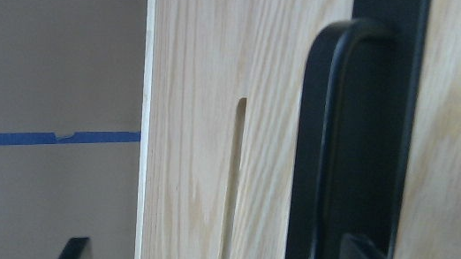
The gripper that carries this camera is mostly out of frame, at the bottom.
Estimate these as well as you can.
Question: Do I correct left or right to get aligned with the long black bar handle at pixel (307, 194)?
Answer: right

